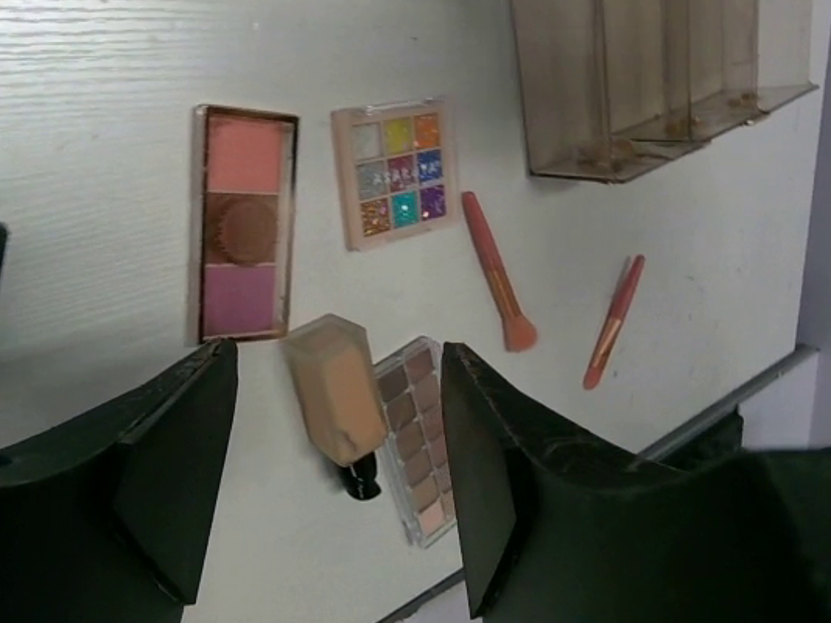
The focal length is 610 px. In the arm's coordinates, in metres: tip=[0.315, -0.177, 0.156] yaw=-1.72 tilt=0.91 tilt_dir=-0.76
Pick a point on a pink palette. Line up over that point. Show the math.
Pink palette: pixel (248, 147)
Where the gripper would land: (155, 276)
Gap right in the picture ~ 0.041 m
Gap up in the picture ~ 0.055 m
Picture right, in the arm's axes = (cos(yaw), sin(yaw)) = (cos(-1.72), sin(-1.72)) = (-0.149, -0.989)
Picture up, in the arm's axes = (-sin(yaw), cos(yaw)) = (0.989, -0.149)
Move = gap right * picture right + gap up * picture up = 0.041 * (-0.149, -0.989) + 0.055 * (0.989, -0.149) = (0.048, -0.049) m
New position = tip + move = (0.315, -0.177) + (0.048, -0.049) = (0.363, -0.226) m
Length of the move = sqrt(0.048**2 + (-0.049)**2) = 0.069 m
Lined up already (within 0.02 m)? 0.069 >= 0.02, so no
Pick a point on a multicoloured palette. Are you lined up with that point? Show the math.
Multicoloured palette: pixel (396, 162)
Where the gripper would land: (155, 276)
Gap right in the picture ~ 0.125 m
Gap up in the picture ~ 0.048 m
Picture right, in the arm's axes = (cos(yaw), sin(yaw)) = (cos(-1.72), sin(-1.72)) = (-0.149, -0.989)
Picture up, in the arm's axes = (-sin(yaw), cos(yaw)) = (0.989, -0.149)
Move = gap right * picture right + gap up * picture up = 0.125 * (-0.149, -0.989) + 0.048 * (0.989, -0.149) = (0.029, -0.131) m
New position = tip + move = (0.315, -0.177) + (0.029, -0.131) = (0.344, -0.308) m
Length of the move = sqrt(0.029**2 + (-0.131)**2) = 0.134 m
Lined up (within 0.02 m)? 0.134 >= 0.02, so no
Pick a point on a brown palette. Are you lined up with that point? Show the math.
Brown palette: pixel (417, 464)
Where the gripper would land: (155, 276)
Gap right in the picture ~ 0.149 m
Gap up in the picture ~ -0.129 m
Picture right, in the arm's axes = (cos(yaw), sin(yaw)) = (cos(-1.72), sin(-1.72)) = (-0.149, -0.989)
Picture up, in the arm's axes = (-sin(yaw), cos(yaw)) = (0.989, -0.149)
Move = gap right * picture right + gap up * picture up = 0.149 * (-0.149, -0.989) + (-0.129) * (0.989, -0.149) = (-0.150, -0.128) m
New position = tip + move = (0.315, -0.177) + (-0.150, -0.128) = (0.165, -0.305) m
Length of the move = sqrt((-0.150)**2 + (-0.128)**2) = 0.197 m
Lined up (within 0.02 m)? 0.197 >= 0.02, so no
